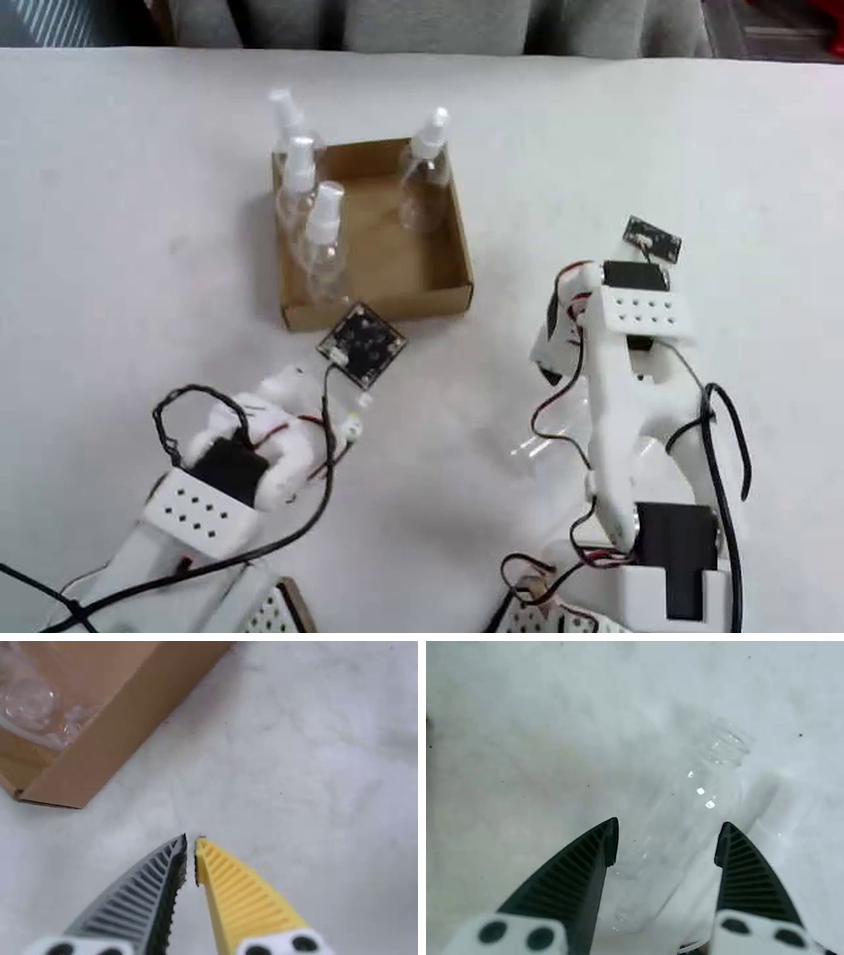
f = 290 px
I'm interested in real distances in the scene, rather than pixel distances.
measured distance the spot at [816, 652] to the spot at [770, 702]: 1 inch
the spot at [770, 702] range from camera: 5 inches
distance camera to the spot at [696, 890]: 7 inches
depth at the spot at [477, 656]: 5 inches
